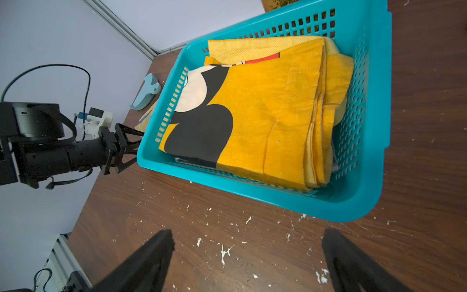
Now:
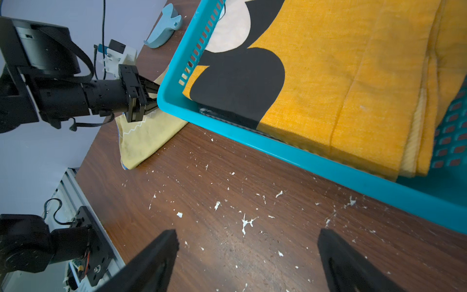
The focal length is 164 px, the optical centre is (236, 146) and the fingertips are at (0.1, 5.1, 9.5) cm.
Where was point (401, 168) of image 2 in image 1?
[307, 182]
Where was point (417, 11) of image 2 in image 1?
[310, 68]
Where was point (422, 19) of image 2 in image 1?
[313, 73]
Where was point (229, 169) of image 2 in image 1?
[206, 206]
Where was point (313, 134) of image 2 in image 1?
[252, 166]
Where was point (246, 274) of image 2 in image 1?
out of view
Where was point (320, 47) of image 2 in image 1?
[256, 99]
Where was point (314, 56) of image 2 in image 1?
[252, 105]
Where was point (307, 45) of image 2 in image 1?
[247, 98]
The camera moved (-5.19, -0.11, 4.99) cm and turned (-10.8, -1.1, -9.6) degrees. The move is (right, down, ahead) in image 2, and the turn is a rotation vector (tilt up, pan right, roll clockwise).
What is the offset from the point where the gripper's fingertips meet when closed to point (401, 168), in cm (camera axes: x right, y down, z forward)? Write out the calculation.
Match in image 1: (307, 182)
Lens distortion: small
Corrected for the turn = (307, 182) rotated by (10.8, 1.1, 9.6) degrees = (304, 162)
Shift in x = 304 - 401 = -97 px
Pixels from centre = 304 - 236 = 68 px
Depth = (focal length * move right - pixels from centre * move ahead) / shift = (164 * (-5.19) - 68 * 4.99) / (-97) = (-851.16 - 339.32) / (-97) = -1190.48 / (-97) = 12.3 cm
Right of the camera = (x - centre x) * depth / focal length = (401 - 236) * 12.3 / 164 = 12.4 cm
Down from the camera = (y - centre y) * depth / focal length = (168 - 146) * 12.3 / 164 = 1.7 cm
Offset = (right, down, depth) - fingertips = (12.4, 1.7, 12.3) - (0.1, 5.1, 9.5) = (12.3, -3.4, 2.8) cm
Would the fingertips close on that exact spot? no
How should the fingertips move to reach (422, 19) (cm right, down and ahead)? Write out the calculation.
Match in image 1: (313, 73)
Lens distortion: small
Corrected for the turn = (313, 73) rotated by (10.8, 1.1, 9.6) degrees = (340, 48)
Shift in x = 340 - 422 = -82 px
Pixels from centre = 340 - 236 = 104 px
Depth = (focal length * move right - pixels from centre * move ahead) / shift = (164 * (-5.19) - 104 * 4.99) / (-82) = (-851.16 - 518.96) / (-82) = -1370.12 / (-82) = 16.7 cm
Right of the camera ~ 19.0 cm
Down from the camera ~ -12.1 cm
Offset = (right, down, depth) - fingertips = (19.0, -12.1, 16.7) - (0.1, 5.1, 9.5) = (18.9, -17.2, 7.2) cm
Would the fingertips close on that exact spot? no
